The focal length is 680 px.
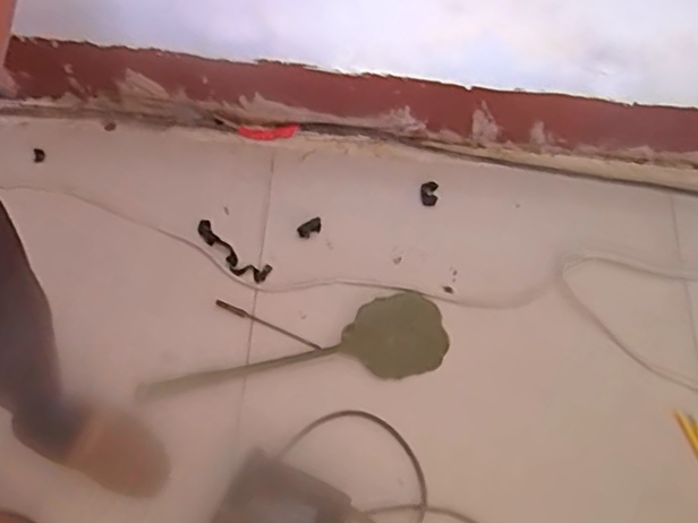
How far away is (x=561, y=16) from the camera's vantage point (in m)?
1.062

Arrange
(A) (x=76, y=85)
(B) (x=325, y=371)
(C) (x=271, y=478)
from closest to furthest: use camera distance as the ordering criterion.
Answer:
1. (C) (x=271, y=478)
2. (B) (x=325, y=371)
3. (A) (x=76, y=85)

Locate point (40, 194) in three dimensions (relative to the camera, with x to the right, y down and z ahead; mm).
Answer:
(-534, -117, 1179)

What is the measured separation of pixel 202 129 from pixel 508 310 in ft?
2.171

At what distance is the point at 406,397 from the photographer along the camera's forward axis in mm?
1101

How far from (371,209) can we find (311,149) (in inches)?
6.97

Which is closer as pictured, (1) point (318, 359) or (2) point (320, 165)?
(1) point (318, 359)

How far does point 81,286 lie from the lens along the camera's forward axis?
44.88 inches

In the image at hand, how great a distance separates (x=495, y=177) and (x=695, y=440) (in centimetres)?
56.5

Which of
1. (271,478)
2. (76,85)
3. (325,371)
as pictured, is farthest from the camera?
(76,85)

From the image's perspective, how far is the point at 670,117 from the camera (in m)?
1.217

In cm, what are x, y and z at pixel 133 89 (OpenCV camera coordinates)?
(-39.2, -31.2, 123.8)

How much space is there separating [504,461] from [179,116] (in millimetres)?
846

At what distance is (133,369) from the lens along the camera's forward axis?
1100 millimetres

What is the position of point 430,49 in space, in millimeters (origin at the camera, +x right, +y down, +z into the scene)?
(134, -350, 1124)

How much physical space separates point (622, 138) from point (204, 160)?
2.561ft

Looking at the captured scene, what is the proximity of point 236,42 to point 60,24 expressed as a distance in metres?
0.286

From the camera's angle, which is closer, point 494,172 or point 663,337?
point 663,337

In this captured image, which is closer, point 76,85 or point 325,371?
point 325,371

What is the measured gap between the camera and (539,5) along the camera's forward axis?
1.046 metres

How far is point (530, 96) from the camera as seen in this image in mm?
1202

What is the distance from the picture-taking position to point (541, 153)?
4.292 ft

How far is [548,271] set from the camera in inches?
47.81
